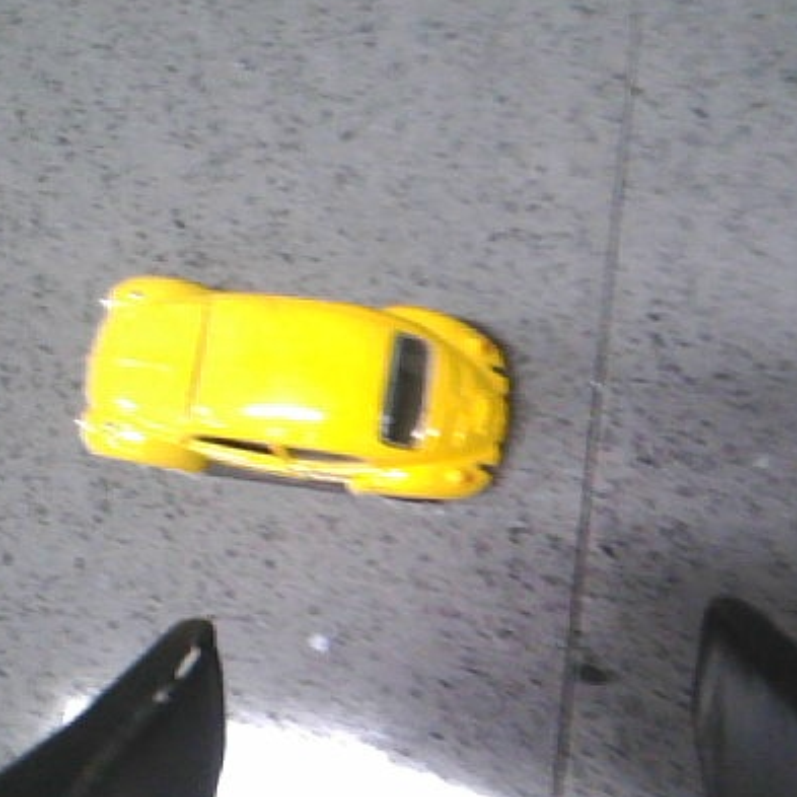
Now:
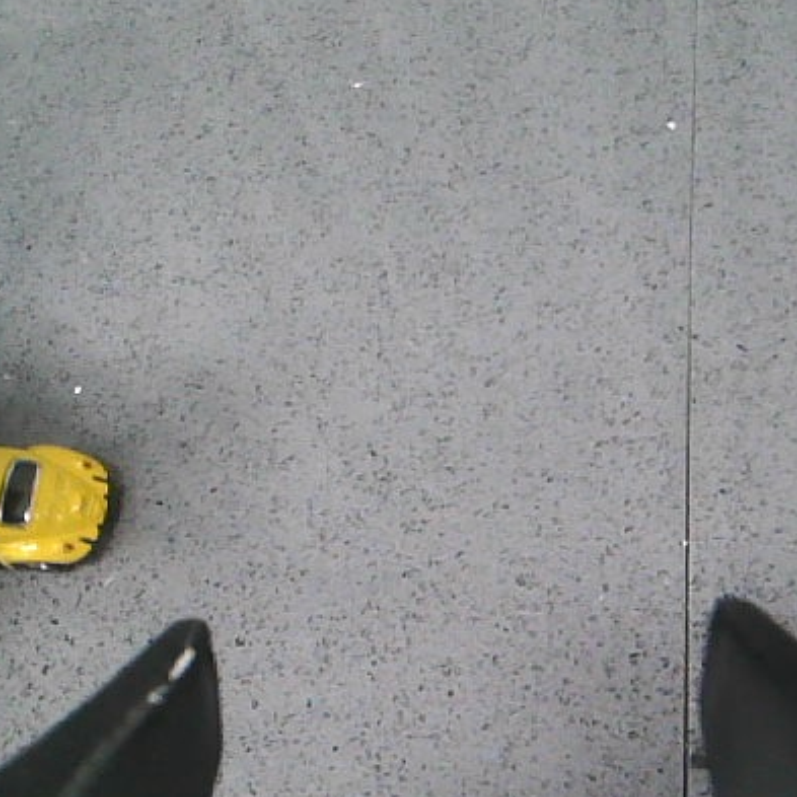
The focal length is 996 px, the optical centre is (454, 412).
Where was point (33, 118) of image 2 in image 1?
out of view
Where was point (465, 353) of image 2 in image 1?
[321, 89]
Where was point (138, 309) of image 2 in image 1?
out of view
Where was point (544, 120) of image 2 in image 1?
out of view
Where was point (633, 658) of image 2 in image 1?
[512, 532]
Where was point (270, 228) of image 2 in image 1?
out of view
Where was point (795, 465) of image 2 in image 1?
[756, 287]
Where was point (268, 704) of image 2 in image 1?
[22, 560]
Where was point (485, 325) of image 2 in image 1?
[353, 49]
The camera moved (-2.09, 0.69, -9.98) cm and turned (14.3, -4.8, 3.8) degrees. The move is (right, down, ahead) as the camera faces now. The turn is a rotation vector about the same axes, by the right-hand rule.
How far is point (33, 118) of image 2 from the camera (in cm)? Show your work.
Same point in image 1: out of view, so can't triangulate
Depth by eye ≈ 51.0 cm
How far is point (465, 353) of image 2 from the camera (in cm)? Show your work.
Same point in image 1: (321, 89)
Lens distortion: small
Without the rotation = (321, 89) rotated by (-14.3, 4.8, -3.8) degrees = (398, 356)
Parallax in x = 398 − 465 = -67 px
Pixels from centre = 398 − 454 = -56 px
Depth = (focal length × move right − pixels from centre × move ahead) / parallax = (996 × (-2.09) − (-56) × (-9.98)) / (-67) = (-2081.64 − 558.88) / (-67) = -2640.52 / (-67) = 39.4 cm
